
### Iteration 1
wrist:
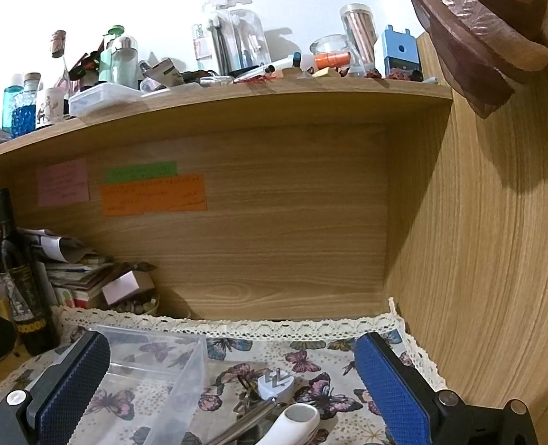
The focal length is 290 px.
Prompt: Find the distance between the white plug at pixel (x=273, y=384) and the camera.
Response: 11.5in.

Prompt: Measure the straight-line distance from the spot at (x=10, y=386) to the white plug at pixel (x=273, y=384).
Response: 14.9in.


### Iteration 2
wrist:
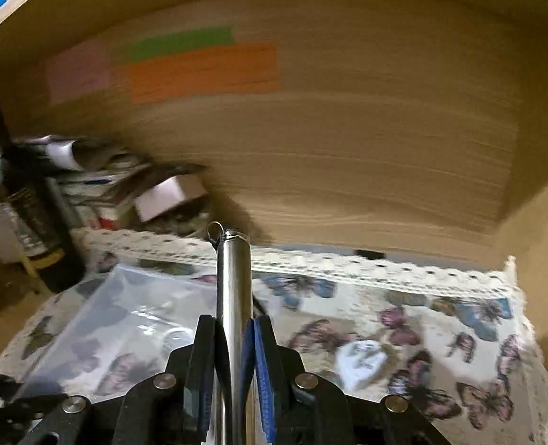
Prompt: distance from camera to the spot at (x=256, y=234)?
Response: 17.0in.

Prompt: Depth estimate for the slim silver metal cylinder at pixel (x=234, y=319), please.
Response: 4.2in.

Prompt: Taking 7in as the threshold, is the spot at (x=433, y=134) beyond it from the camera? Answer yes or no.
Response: Yes.

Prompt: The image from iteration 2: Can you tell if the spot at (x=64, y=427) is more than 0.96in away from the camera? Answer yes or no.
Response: Yes.

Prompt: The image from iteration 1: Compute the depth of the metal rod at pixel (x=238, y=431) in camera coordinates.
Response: 9.1in.

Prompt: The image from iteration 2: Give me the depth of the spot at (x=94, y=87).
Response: 13.7in.

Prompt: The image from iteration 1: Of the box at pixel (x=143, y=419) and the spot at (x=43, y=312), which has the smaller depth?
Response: The box at pixel (x=143, y=419).

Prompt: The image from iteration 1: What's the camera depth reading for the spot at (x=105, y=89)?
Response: 9.0in.

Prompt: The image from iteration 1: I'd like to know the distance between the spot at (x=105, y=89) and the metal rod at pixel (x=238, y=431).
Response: 14.2in.

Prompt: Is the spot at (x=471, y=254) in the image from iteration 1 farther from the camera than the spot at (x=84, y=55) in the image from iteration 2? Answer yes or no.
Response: No.

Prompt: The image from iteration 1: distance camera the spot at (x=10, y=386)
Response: 9.3in.

